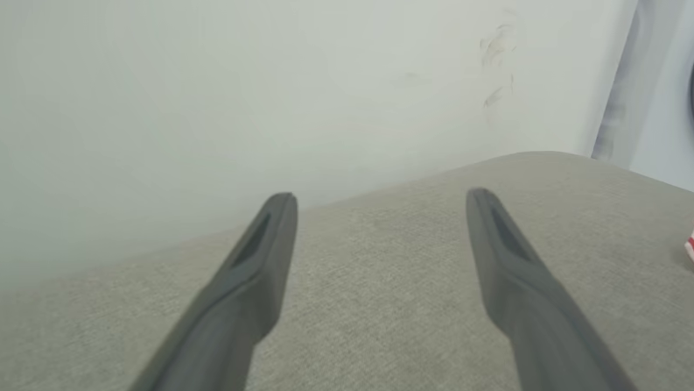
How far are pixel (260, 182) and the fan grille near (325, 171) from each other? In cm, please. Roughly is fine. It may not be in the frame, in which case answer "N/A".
N/A
Point to the pale wall, then give the depth in cm. It may not be in the frame, in which case answer "N/A".
(195, 46), 42 cm
